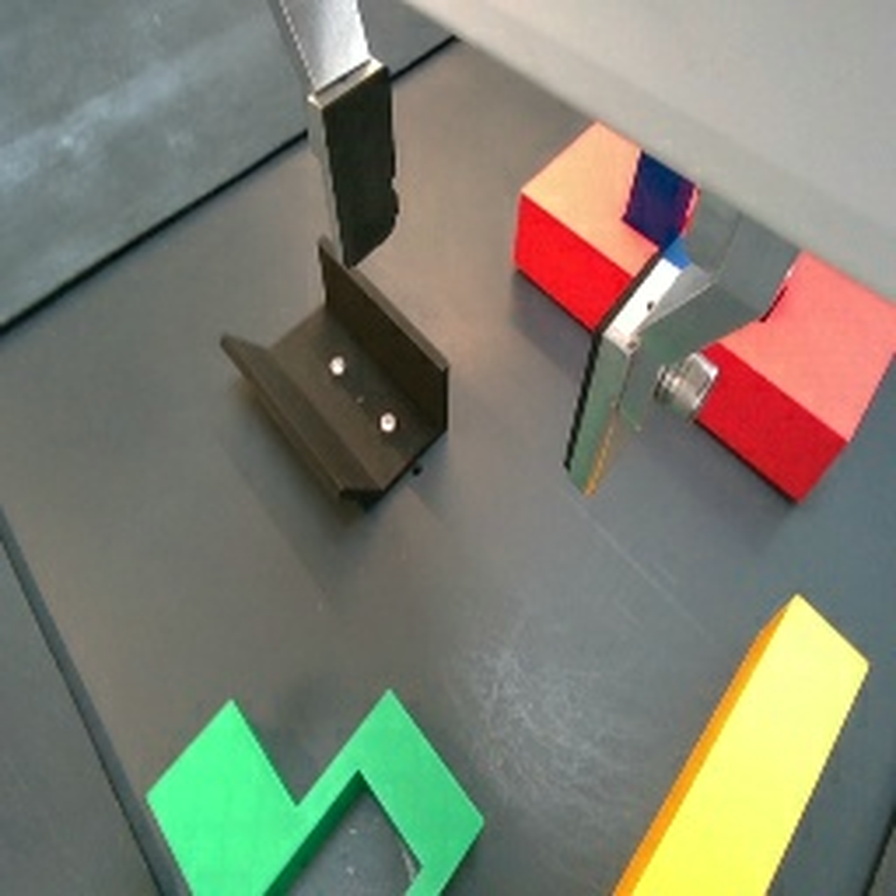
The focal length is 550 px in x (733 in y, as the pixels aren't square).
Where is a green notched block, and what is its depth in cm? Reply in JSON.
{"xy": [302, 806], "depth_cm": 23.5}
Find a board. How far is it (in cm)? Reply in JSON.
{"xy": [803, 369], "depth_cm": 31.3}
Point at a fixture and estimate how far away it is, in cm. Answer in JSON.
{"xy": [344, 386], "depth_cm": 36.6}
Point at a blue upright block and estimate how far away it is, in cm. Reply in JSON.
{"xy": [656, 201], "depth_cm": 34.5}
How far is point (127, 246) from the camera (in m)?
0.43
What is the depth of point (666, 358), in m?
0.11
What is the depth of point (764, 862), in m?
0.22
